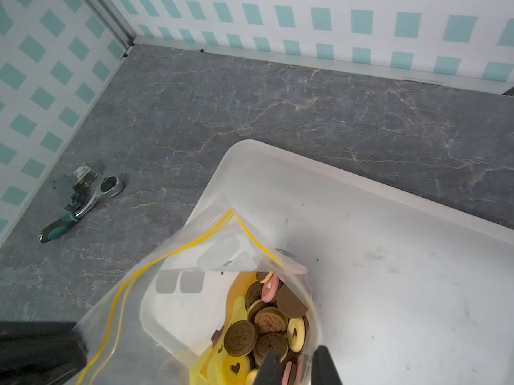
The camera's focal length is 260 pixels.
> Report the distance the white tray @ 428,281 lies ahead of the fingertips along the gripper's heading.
About 153 mm.
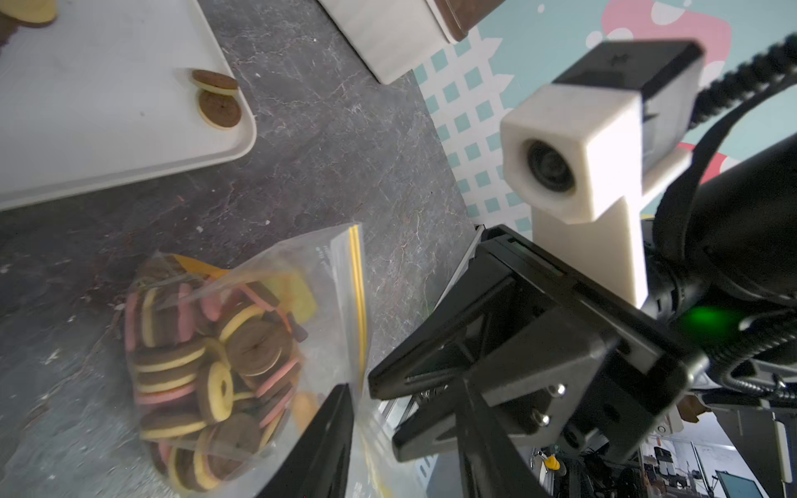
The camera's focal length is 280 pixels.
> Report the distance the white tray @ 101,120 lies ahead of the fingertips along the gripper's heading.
About 130 mm.
